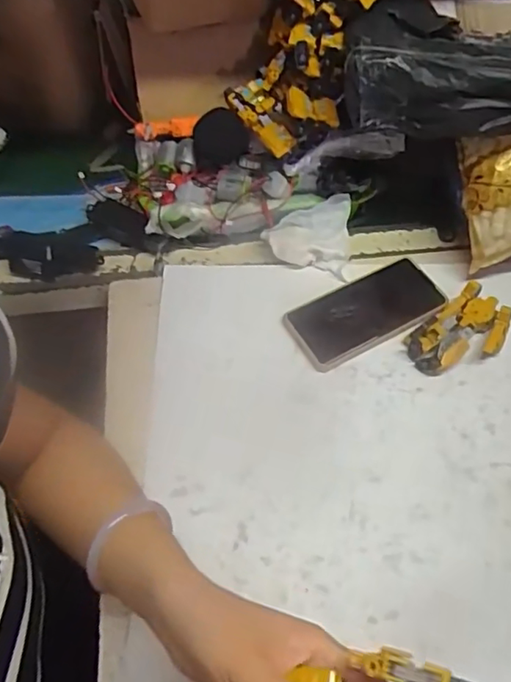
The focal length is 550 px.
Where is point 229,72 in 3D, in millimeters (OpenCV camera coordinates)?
(-29, -296, 595)

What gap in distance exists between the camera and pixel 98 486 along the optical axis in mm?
392

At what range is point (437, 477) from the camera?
0.488 meters

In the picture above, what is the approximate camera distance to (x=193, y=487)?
458 millimetres

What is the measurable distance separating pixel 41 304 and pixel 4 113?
0.827 feet

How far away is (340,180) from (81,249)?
0.288m

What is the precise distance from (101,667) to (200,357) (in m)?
0.260

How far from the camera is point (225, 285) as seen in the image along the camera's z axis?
0.591m

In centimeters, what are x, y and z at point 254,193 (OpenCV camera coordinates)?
(-0.1, -15.9, 58.7)

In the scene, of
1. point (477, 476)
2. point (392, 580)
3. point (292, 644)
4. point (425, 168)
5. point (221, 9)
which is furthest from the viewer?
point (425, 168)

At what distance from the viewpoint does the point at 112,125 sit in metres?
0.716

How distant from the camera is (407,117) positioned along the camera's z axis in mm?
489

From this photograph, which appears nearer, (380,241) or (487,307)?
(487,307)

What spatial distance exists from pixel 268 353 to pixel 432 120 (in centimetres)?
26.6

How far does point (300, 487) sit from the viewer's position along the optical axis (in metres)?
0.469

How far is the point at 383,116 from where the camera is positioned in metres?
0.493

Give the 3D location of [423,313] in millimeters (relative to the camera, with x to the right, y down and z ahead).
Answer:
(176, -29, 565)

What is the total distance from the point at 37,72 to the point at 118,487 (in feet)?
1.712

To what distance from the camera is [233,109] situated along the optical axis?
0.567 metres

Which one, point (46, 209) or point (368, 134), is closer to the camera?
point (368, 134)

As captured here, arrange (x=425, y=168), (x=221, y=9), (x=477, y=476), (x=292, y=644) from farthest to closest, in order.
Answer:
(x=425, y=168), (x=221, y=9), (x=477, y=476), (x=292, y=644)

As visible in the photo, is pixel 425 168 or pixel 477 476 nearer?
pixel 477 476

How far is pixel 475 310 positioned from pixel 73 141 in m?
0.537
